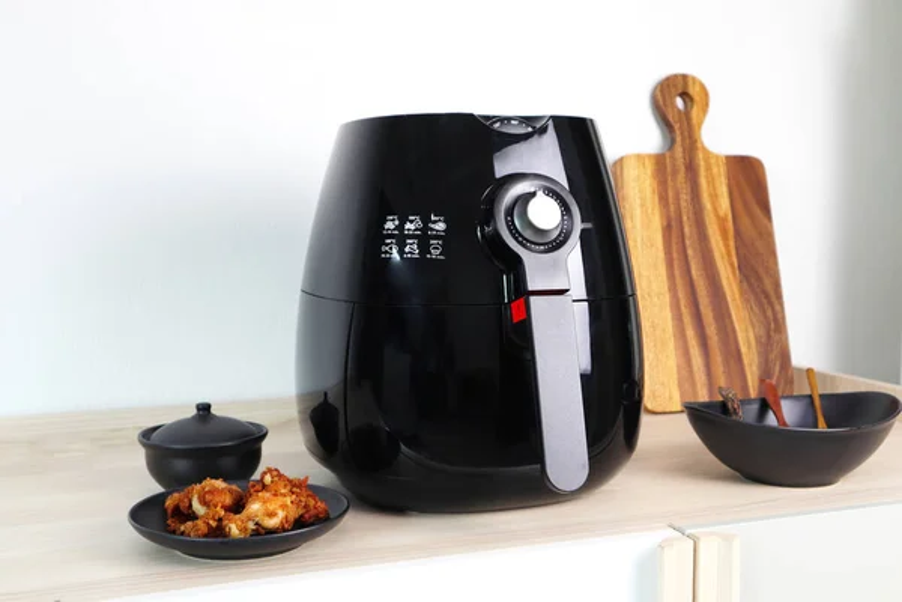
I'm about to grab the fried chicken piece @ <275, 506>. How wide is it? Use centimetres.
Somewhere near 5.1 cm.
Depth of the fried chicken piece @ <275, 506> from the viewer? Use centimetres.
Close to 120.4 cm.
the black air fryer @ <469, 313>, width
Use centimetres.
Roughly 28.7 cm.
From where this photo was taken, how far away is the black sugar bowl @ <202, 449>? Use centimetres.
Roughly 132.7 cm from the viewpoint.
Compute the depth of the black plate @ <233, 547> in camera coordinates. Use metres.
Somewhere near 1.172 m.
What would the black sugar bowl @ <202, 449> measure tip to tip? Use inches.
Probably 4.1 in.
